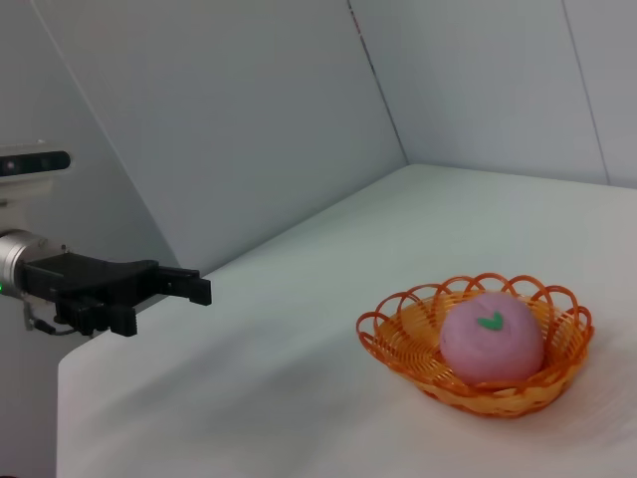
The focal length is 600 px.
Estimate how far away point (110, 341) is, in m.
0.81
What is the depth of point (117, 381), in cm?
68.0
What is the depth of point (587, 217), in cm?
57.9
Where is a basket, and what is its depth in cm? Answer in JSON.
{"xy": [401, 339], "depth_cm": 48.6}
